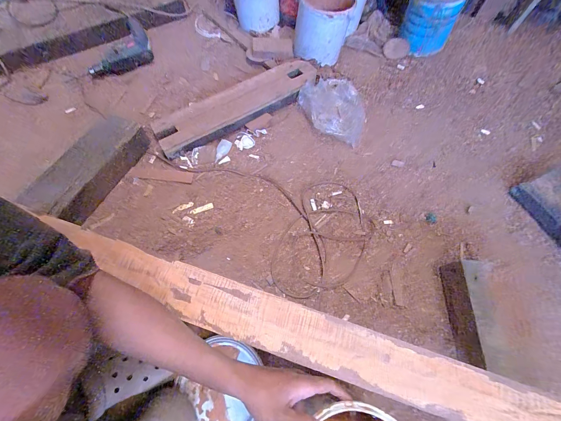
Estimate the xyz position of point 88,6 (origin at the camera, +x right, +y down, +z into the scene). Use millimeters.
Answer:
(-746, -794, 956)

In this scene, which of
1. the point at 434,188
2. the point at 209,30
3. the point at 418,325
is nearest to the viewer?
the point at 418,325

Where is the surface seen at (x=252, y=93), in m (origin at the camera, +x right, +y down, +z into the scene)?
(-0.093, -0.385, 0.811)

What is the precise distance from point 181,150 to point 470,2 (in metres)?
1.185

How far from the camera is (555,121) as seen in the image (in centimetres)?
81.2

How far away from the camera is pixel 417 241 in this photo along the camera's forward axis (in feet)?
2.062

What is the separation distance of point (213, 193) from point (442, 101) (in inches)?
33.50

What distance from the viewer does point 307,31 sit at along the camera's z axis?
0.879 metres

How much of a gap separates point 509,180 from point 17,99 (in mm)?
1572

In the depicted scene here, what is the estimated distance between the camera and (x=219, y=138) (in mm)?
747

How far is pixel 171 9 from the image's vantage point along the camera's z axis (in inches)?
42.32

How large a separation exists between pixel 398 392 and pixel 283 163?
0.565m

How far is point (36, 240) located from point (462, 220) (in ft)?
2.800

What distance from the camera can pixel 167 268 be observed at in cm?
38.3

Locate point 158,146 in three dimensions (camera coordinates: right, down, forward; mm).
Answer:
(-344, -181, 692)

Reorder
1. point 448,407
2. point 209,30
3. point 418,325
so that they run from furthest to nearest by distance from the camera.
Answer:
point 209,30
point 418,325
point 448,407

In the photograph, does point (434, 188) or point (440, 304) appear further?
point (434, 188)

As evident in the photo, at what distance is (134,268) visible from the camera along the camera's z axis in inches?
15.03

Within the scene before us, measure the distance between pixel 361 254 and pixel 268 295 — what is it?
1.041 feet

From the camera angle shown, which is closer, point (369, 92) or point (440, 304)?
point (440, 304)

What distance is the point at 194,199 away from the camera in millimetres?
657

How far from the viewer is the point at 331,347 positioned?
351mm

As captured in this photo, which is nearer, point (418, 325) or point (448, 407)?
point (448, 407)
